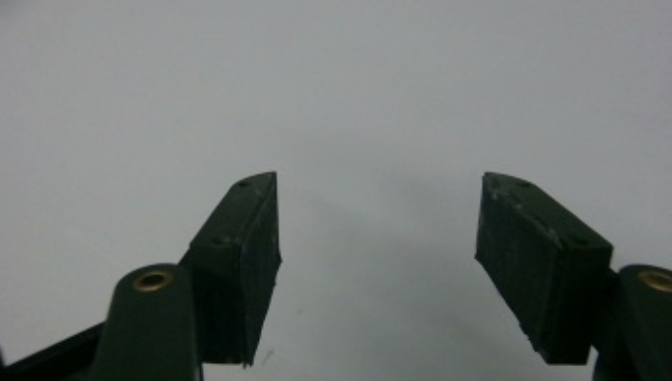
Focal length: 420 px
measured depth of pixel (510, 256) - 8.5 centimeters.
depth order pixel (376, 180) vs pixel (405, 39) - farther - Pixel (405, 39).
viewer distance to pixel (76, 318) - 17.4 centimeters.
